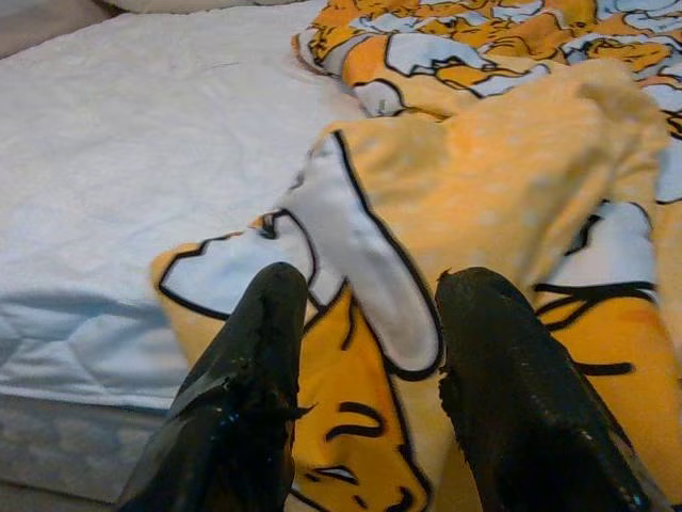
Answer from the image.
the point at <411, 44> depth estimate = 55.1 cm
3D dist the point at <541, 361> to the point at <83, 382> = 40.2 cm
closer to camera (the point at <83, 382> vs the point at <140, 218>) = the point at <83, 382>
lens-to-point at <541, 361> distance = 6.6 cm
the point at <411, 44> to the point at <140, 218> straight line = 38.9 cm
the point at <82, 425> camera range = 39.5 cm
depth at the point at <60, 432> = 41.3 cm
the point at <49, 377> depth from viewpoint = 37.5 cm
